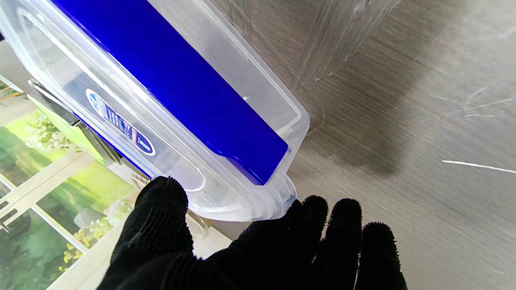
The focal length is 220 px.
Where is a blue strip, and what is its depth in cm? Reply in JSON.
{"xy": [124, 24], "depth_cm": 7.7}
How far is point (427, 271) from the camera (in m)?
0.21
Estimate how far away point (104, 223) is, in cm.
54.2
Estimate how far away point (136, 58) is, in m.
0.08
